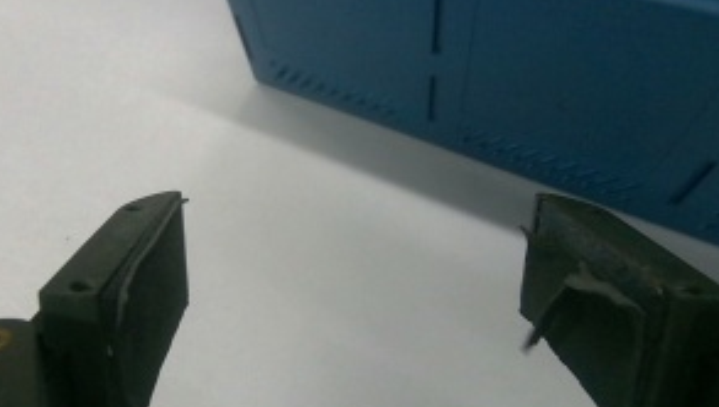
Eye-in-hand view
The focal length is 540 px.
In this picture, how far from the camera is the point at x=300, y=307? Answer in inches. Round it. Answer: 8 in.
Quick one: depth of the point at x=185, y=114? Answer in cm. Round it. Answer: 23 cm.
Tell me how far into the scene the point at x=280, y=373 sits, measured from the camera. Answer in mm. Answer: 181 mm.
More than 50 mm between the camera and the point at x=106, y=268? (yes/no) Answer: Yes.
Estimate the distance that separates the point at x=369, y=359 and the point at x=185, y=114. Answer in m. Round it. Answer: 0.13 m.
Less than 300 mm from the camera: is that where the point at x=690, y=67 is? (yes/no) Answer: Yes.
